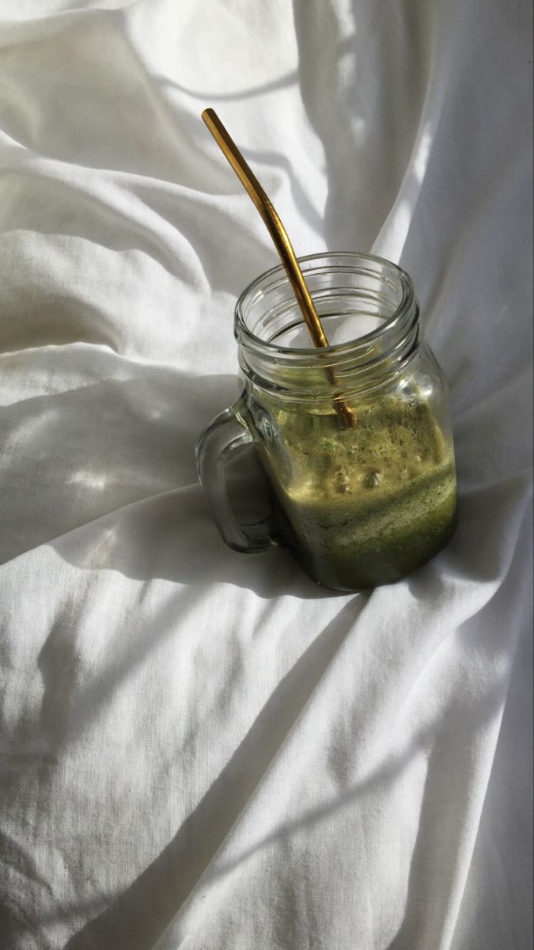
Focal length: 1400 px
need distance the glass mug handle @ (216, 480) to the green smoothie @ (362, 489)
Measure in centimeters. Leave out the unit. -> 6.4
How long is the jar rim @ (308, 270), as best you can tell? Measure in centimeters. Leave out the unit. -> 7.0
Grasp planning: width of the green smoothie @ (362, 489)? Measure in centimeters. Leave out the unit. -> 8.0
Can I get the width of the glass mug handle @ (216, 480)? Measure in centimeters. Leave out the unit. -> 2.8
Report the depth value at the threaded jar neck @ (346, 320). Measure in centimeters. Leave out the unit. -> 59.9
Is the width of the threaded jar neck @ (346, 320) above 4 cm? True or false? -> True.
